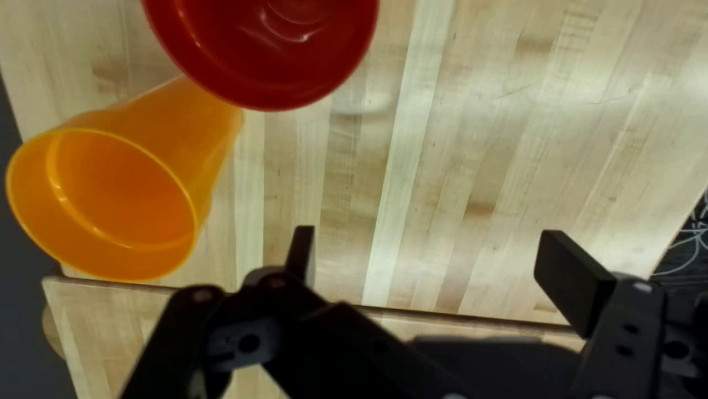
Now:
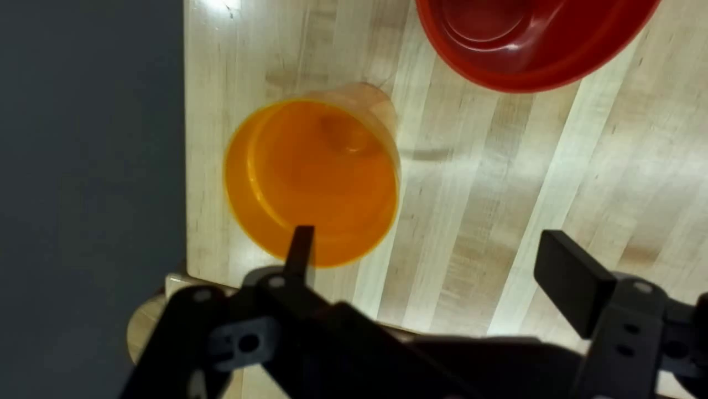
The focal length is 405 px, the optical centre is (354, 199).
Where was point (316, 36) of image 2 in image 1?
[137, 25]
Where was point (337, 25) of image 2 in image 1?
hidden
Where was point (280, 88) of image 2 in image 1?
[112, 82]
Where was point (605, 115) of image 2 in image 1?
[432, 89]
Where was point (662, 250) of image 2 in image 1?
[497, 202]
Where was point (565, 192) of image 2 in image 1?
[410, 161]
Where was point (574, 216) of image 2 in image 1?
[421, 182]
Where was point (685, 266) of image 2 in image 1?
[517, 213]
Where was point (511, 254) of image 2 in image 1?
[372, 221]
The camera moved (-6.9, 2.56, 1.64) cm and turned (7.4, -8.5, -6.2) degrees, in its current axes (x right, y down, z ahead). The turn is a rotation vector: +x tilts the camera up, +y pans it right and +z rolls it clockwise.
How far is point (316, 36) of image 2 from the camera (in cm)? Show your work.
Same point in image 1: (137, 25)
Lens distortion: small
Without the rotation = (137, 25) rotated by (-7.4, 8.5, 6.2) degrees = (232, 76)
Parallax in x = 232 − 316 = -84 px
Pixels from centre = 232 − 354 = -122 px
Depth = (focal length × move right − pixels from centre × move ahead) ÷ parallax = (405 × (-6.9) − (-122) × 1.64) ÷ (-84) = (-2794.5 − (-200.08)) ÷ (-84) = -2594.42 ÷ (-84) = 30.9 cm
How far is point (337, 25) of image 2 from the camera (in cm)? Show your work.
Same point in image 1: hidden, so can't triangulate
Depth by eye ≈ 30.4 cm
